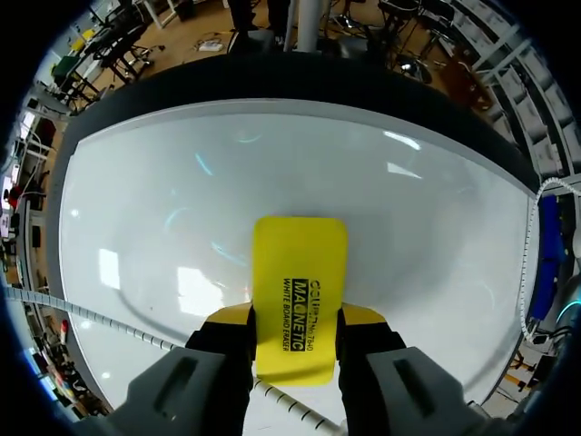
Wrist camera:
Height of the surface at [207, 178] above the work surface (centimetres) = 0
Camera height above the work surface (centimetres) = 12
